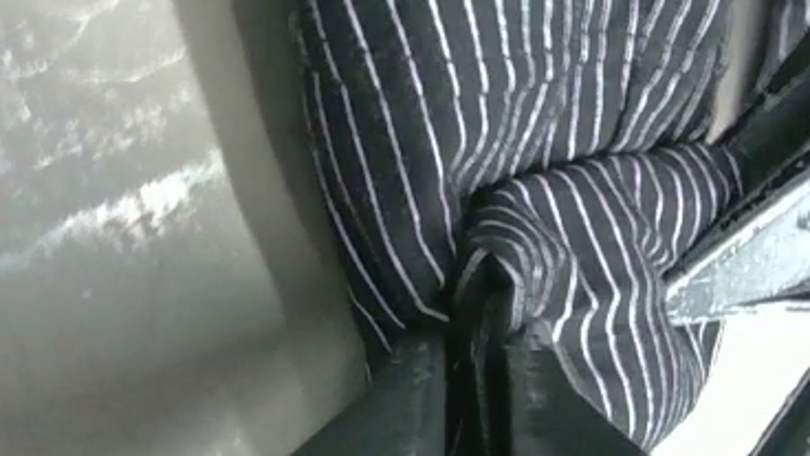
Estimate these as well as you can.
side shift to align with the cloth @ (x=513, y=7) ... Right by 0.5 cm.
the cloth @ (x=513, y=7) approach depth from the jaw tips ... 2.9 cm.
